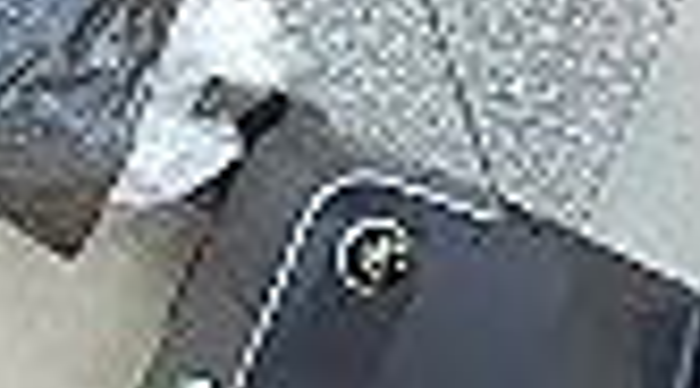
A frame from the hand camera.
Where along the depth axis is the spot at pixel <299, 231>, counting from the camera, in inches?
About 19.8 inches.
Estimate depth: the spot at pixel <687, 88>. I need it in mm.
Around 1001 millimeters.
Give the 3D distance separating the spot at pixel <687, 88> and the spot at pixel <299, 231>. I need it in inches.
Roughly 27.1 inches.
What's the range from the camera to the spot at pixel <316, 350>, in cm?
Depth: 52.7 centimeters.
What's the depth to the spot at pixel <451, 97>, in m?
About 0.881 meters.
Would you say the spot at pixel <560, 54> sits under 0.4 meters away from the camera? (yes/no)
No.
